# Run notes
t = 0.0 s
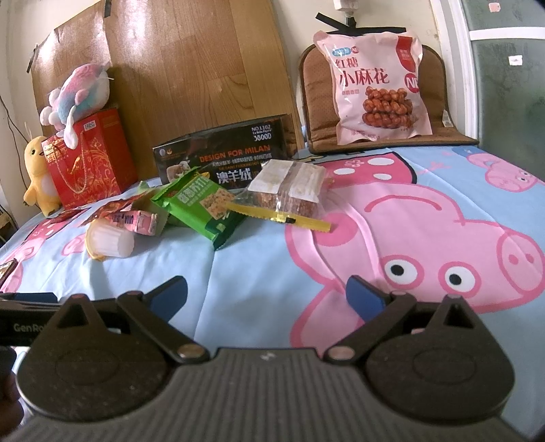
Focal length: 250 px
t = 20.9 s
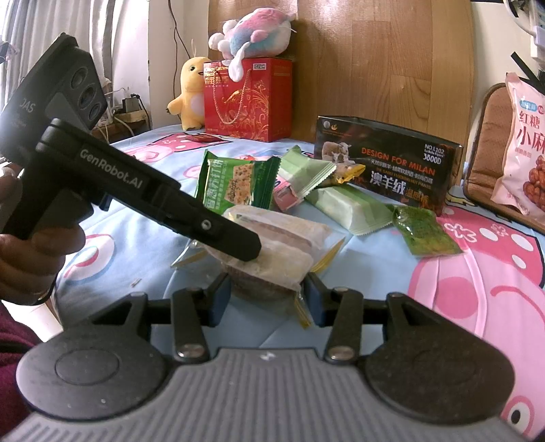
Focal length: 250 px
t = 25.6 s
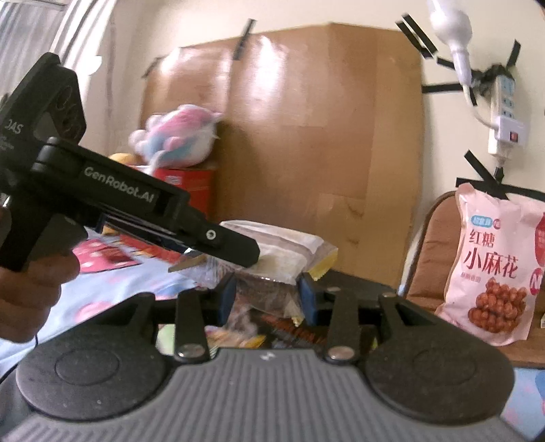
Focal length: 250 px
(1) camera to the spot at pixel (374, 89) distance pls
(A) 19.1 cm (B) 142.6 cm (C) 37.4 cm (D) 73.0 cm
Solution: C
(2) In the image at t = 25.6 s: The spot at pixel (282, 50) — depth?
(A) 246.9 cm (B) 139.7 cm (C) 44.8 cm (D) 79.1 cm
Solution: C
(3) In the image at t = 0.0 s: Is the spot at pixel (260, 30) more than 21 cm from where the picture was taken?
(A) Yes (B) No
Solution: A
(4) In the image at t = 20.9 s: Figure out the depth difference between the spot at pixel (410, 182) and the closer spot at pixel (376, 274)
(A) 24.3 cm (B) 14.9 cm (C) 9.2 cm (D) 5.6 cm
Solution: C
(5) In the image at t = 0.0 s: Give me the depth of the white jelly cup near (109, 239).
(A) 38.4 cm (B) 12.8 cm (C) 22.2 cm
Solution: C
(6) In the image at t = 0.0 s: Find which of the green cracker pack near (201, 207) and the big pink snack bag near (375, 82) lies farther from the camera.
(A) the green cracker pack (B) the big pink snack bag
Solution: B
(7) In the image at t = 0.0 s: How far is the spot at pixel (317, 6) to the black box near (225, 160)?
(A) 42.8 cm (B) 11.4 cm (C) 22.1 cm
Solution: A
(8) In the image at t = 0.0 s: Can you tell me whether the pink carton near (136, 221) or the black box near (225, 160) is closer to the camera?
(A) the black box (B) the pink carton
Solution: B
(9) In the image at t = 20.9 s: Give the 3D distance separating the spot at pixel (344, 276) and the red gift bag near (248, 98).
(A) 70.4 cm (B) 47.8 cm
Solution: B
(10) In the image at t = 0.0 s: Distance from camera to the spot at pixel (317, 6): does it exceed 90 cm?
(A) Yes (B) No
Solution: B
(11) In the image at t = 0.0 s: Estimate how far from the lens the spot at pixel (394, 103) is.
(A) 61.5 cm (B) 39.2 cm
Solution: B
